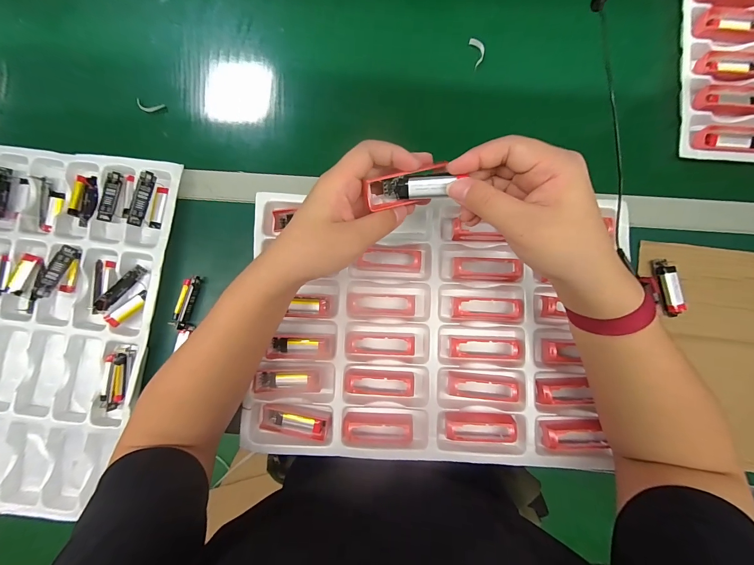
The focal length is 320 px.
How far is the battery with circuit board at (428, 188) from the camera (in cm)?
25.8
